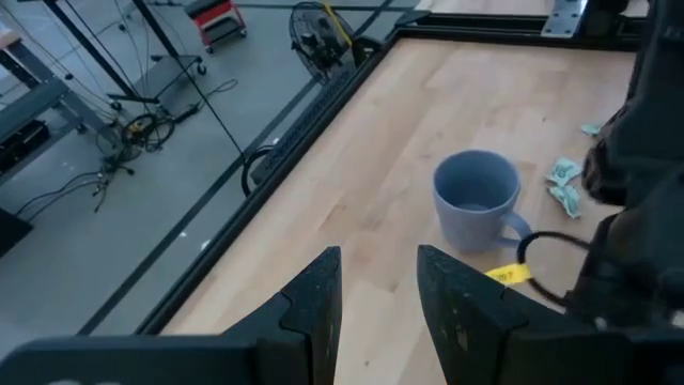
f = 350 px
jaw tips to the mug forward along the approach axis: 295 mm
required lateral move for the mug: right
